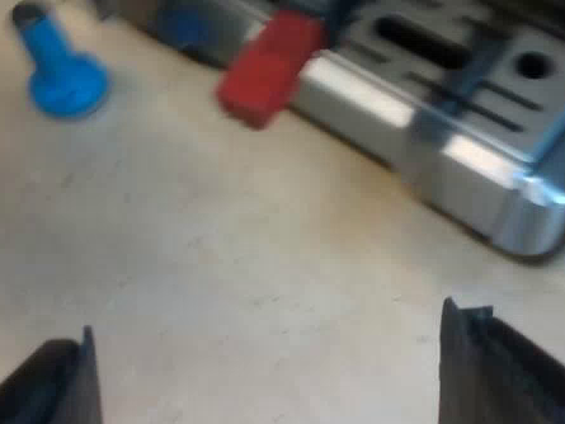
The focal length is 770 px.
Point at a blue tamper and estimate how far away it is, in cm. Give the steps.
Position in the image: (61, 67)
Opposite edges: (14, 28), (94, 111)
Span in pixels = sqrt((94 - 14)^2 + (111 - 28)^2) = 115 px
Physical span ≈ 7.1 cm
Depth = focal length * physical span / span in pixels = 770 * 7.1 / 115 = 47.5 cm
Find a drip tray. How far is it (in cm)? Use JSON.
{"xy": [442, 99], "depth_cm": 39.5}
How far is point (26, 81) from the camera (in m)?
0.518
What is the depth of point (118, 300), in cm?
42.1
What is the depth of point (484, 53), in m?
0.406
